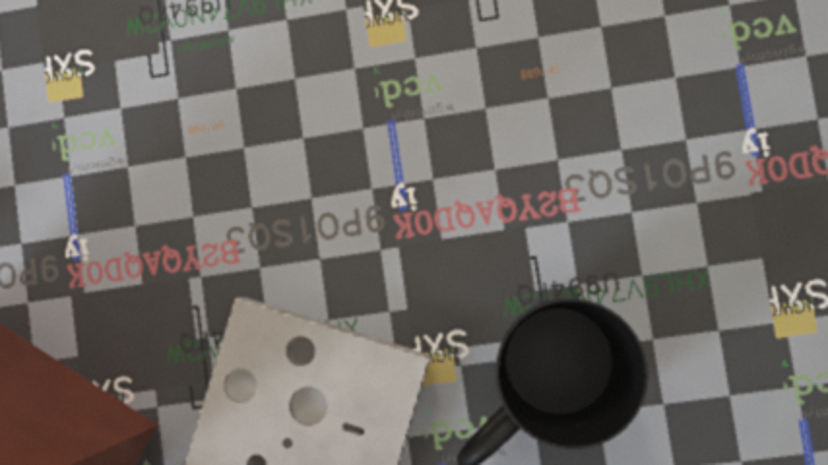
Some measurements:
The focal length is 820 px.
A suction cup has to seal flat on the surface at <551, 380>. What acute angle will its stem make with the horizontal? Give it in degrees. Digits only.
90
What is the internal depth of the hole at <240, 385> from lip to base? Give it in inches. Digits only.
0.2
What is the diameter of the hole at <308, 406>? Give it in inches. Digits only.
0.9
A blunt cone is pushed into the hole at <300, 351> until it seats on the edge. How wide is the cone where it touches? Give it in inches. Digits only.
0.7
